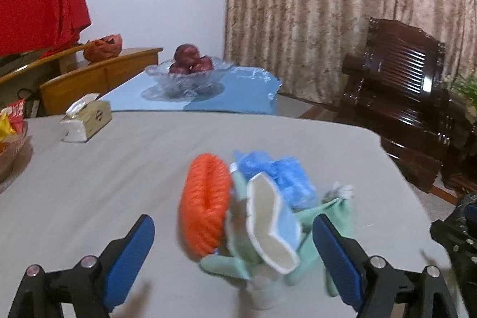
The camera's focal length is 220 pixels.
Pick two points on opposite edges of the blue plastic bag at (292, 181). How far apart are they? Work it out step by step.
Real span ≈ 10.9 cm
Edges: (247, 153), (318, 198)
Apparent span = √((318 − 247)² + (198 − 153)²) = 84 px
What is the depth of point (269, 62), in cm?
217.5
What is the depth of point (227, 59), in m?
2.46
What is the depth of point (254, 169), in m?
0.28
